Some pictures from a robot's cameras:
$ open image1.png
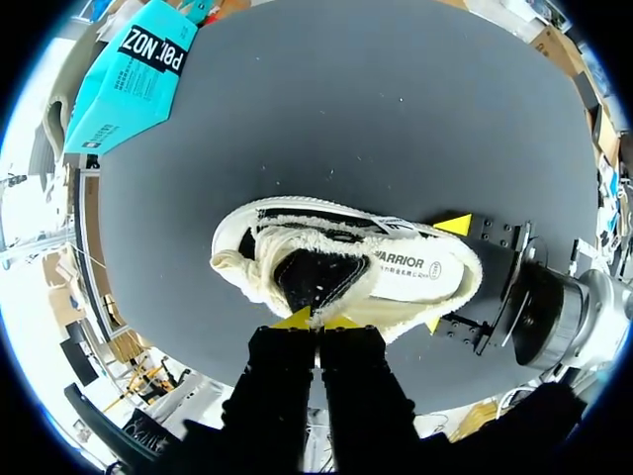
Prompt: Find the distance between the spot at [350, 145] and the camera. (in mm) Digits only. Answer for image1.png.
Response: 194

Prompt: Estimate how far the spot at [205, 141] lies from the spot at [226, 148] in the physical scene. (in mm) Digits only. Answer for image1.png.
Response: 41

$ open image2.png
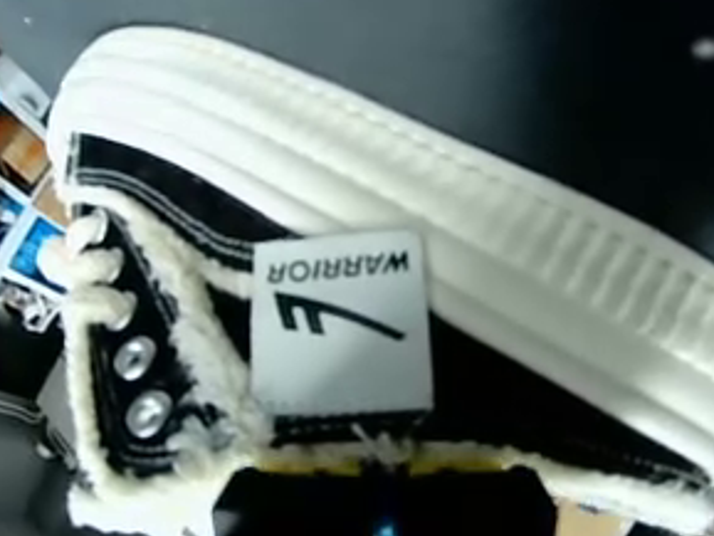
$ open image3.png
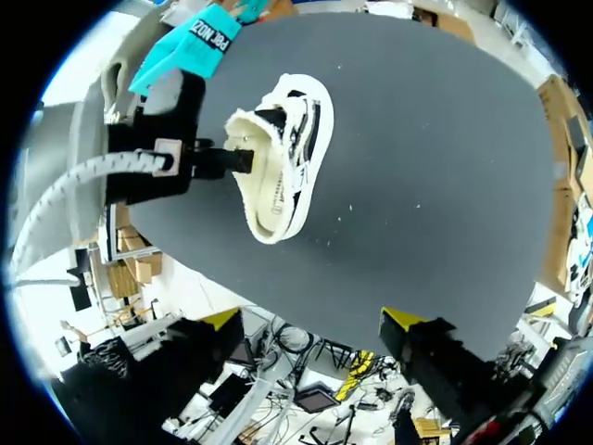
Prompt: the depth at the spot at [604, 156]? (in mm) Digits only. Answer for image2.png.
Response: 80

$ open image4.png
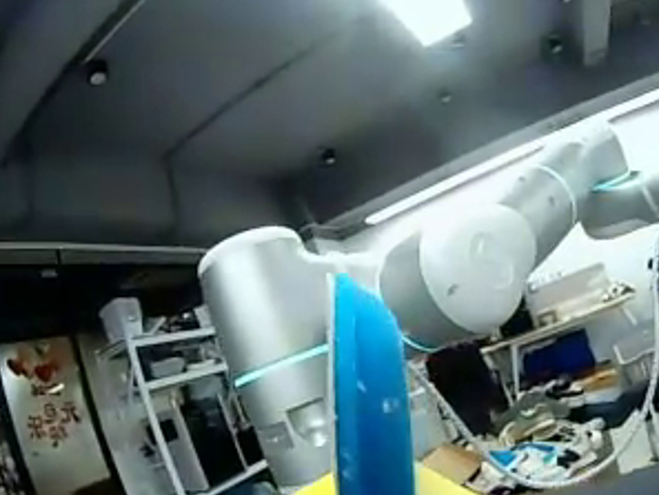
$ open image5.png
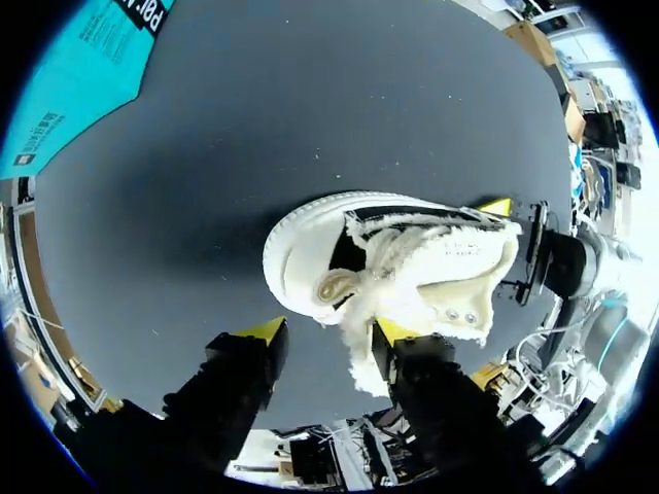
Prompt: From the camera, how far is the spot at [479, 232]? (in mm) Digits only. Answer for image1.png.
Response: 141

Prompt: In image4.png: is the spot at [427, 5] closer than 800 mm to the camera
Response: No.

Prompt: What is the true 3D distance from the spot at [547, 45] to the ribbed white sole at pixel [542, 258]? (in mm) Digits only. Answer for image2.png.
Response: 43

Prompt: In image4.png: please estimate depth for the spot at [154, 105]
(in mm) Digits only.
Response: 3347

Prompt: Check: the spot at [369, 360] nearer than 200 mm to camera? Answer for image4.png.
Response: Yes.

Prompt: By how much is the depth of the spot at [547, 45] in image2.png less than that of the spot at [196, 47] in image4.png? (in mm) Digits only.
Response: 2876

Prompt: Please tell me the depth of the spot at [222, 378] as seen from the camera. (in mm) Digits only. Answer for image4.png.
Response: 3728

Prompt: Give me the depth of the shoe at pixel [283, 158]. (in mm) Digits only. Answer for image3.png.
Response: 187

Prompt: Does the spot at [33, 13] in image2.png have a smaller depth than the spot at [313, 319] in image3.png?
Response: Yes.

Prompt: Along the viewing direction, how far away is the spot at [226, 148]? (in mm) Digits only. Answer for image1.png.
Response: 221

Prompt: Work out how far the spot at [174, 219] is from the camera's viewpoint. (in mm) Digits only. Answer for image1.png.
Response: 253

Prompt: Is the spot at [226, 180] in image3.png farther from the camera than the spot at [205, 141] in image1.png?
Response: Yes.

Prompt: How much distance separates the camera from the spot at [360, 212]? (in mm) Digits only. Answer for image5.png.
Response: 148

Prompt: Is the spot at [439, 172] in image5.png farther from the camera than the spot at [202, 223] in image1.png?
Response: No.

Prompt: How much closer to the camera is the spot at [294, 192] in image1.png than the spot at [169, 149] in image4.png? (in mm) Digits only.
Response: 3791

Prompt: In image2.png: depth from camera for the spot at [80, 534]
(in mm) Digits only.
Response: 3526

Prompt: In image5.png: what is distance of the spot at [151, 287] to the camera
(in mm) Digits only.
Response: 168

